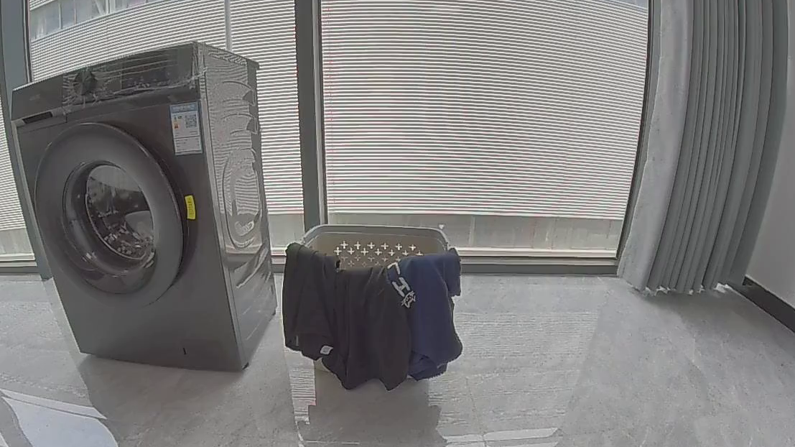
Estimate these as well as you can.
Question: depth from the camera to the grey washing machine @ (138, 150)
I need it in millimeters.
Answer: 717 millimeters

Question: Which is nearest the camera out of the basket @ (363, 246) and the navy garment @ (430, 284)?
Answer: The navy garment

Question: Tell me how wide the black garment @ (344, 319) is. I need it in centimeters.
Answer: 29.2 centimeters

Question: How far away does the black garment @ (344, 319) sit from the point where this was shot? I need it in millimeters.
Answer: 870 millimeters

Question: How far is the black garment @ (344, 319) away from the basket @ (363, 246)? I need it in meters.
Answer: 0.296 meters

